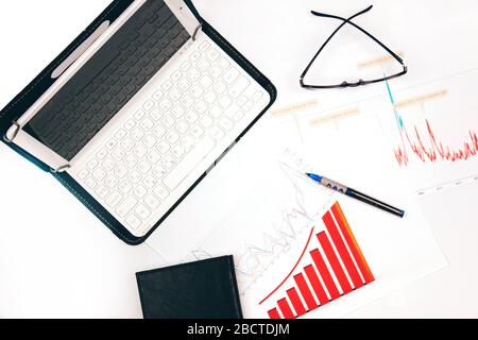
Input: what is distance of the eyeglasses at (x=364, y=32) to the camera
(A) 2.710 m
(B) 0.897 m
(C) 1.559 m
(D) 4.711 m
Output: B
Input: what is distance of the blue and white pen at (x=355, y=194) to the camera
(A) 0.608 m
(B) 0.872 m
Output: B
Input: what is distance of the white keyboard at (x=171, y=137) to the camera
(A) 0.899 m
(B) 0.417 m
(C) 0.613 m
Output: A
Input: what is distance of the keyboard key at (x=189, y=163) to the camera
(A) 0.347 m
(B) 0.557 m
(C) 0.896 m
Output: C
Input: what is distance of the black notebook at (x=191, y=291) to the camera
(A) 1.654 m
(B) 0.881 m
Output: B
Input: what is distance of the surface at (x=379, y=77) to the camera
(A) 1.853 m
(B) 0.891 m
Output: B
